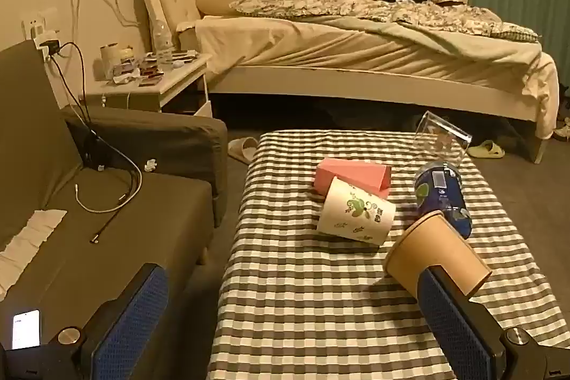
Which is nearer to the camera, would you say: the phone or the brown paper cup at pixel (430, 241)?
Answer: the brown paper cup
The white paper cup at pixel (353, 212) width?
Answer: 5.8 centimeters
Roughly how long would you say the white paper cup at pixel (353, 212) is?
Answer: 8.2 centimeters
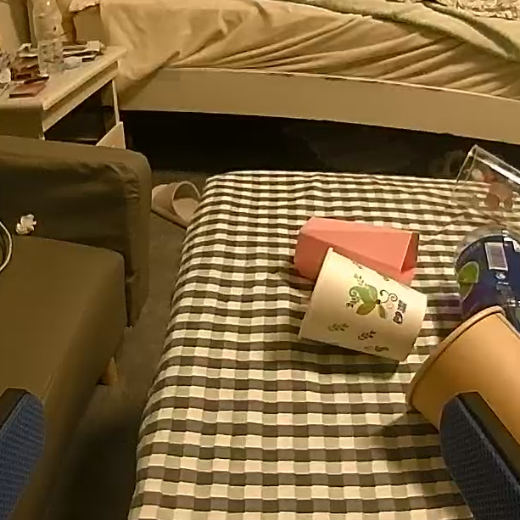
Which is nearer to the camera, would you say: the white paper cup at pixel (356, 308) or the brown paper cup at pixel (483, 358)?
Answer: the brown paper cup
